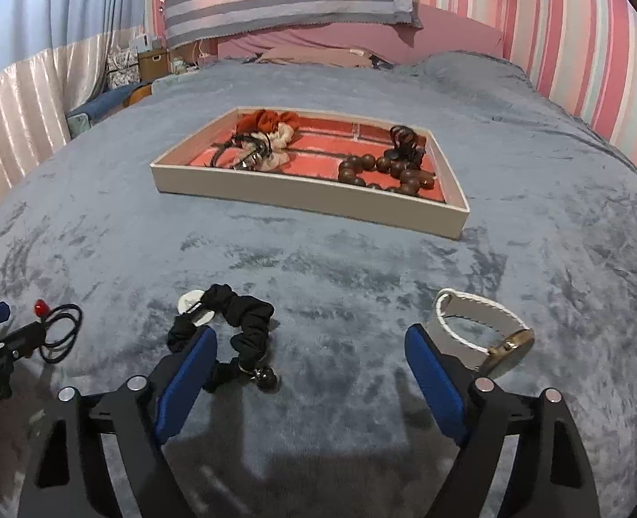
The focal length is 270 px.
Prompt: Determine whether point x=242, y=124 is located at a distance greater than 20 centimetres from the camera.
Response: Yes

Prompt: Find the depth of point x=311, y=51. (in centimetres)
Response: The camera is 130.7 centimetres from point x=311, y=51.

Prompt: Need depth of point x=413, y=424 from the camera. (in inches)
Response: Approximately 5.0 inches.

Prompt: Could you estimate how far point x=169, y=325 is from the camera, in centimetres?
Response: Somewhere near 15.4 centimetres.

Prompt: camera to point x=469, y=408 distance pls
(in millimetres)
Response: Point x=469, y=408 sits about 64 millimetres away.

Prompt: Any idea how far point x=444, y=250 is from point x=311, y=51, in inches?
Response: It's about 65.1 inches.

